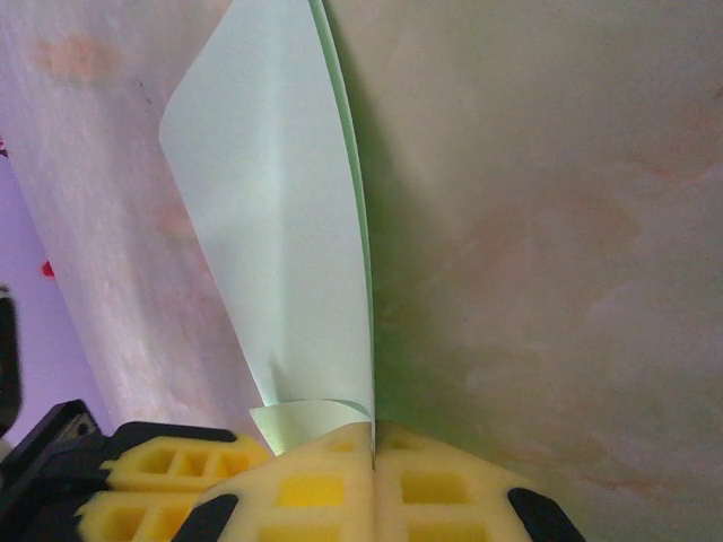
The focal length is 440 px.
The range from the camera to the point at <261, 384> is 15.7 centimeters.
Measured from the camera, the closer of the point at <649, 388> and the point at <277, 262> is the point at <649, 388>.
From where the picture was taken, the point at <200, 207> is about 15.2 centimeters away.
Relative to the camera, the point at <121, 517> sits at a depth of 11.7 centimeters.
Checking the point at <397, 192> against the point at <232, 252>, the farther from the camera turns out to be the point at <232, 252>.
